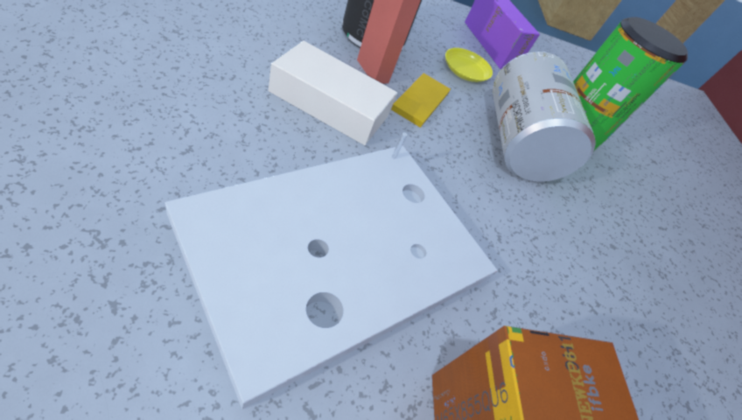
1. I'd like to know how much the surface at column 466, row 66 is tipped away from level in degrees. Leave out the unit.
0
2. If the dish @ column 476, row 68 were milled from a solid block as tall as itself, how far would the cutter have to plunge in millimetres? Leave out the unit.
8
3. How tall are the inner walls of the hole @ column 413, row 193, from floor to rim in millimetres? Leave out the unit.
8
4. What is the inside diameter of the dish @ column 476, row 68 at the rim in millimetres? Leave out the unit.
57
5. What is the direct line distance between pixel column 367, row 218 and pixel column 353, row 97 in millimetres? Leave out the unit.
112
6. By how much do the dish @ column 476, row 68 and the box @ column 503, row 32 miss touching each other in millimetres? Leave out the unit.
27
